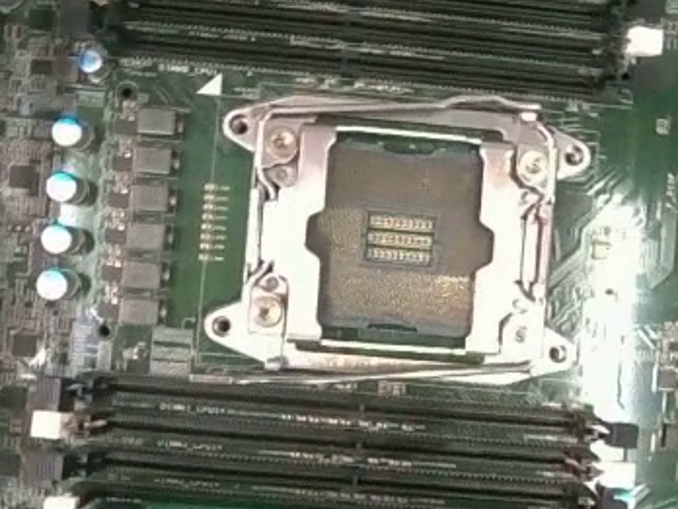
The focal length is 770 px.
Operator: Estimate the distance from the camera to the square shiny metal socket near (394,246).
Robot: 21.4 cm.
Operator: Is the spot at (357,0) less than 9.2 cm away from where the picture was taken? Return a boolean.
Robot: False
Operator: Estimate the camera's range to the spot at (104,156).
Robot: 21.9 cm.
